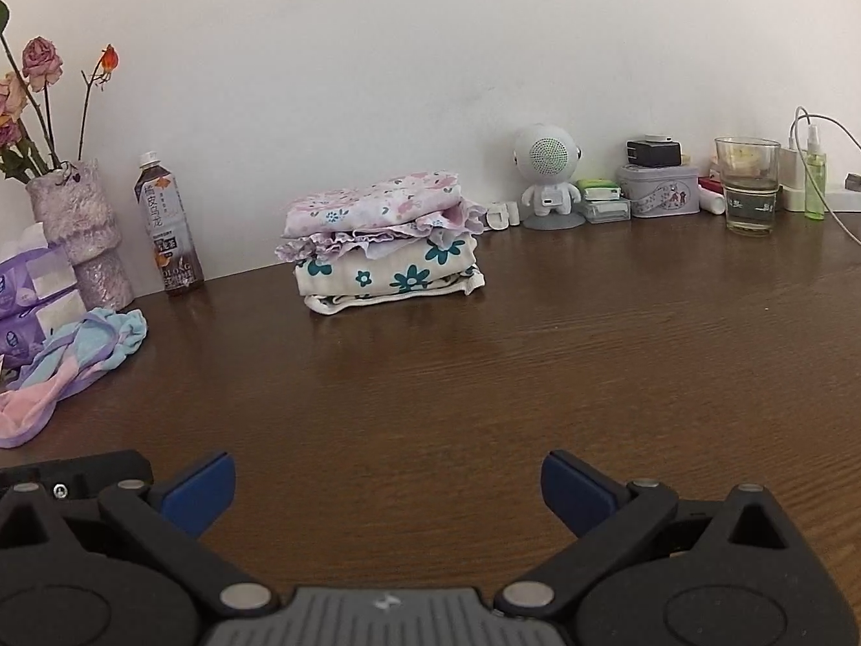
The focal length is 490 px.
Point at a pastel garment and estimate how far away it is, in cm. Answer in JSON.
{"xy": [394, 202], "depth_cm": 42.2}
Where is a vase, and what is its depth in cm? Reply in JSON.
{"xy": [67, 199], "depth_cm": 55.5}
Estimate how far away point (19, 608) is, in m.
0.040
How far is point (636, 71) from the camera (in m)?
0.528
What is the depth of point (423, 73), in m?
0.564
